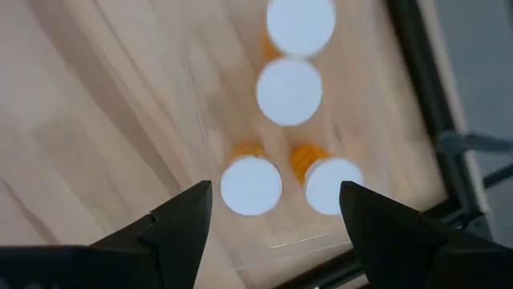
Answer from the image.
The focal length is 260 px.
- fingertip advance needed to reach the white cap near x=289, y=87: 3 inches
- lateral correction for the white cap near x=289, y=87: right
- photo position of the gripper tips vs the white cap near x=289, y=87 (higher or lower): lower
